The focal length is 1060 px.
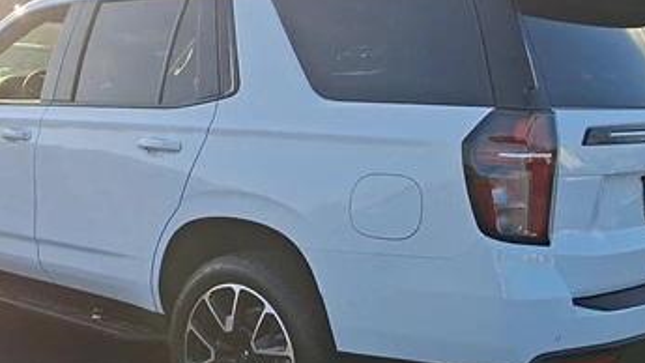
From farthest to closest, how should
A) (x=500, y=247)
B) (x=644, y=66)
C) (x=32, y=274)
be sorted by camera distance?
(x=32, y=274)
(x=644, y=66)
(x=500, y=247)

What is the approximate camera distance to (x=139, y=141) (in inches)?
170

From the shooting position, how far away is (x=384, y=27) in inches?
150

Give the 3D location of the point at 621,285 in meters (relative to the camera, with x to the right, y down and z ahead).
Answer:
(1.03, 0.36, 3.68)

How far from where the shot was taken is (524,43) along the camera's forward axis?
3.57m

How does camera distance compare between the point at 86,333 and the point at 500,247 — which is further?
the point at 86,333

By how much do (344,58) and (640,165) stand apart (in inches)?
43.6

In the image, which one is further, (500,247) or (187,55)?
(187,55)

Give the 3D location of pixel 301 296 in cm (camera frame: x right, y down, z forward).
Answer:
(-8, 42, 383)

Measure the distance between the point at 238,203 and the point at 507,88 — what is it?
3.57 ft

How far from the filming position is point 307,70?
3915 millimetres

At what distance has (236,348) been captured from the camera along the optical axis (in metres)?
4.10

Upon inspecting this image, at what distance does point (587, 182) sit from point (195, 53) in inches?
66.5

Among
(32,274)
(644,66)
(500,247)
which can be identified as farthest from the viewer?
(32,274)

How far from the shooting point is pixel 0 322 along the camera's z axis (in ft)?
19.7

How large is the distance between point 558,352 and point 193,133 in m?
1.63

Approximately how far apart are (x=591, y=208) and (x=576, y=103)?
36 centimetres

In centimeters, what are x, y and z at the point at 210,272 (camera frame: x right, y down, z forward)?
(-44, 35, 408)

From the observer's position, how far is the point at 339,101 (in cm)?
375

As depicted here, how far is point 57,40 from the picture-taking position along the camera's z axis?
503 cm

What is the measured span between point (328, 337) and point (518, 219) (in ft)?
2.73

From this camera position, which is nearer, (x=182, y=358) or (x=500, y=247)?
(x=500, y=247)

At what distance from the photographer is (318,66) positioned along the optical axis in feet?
12.8
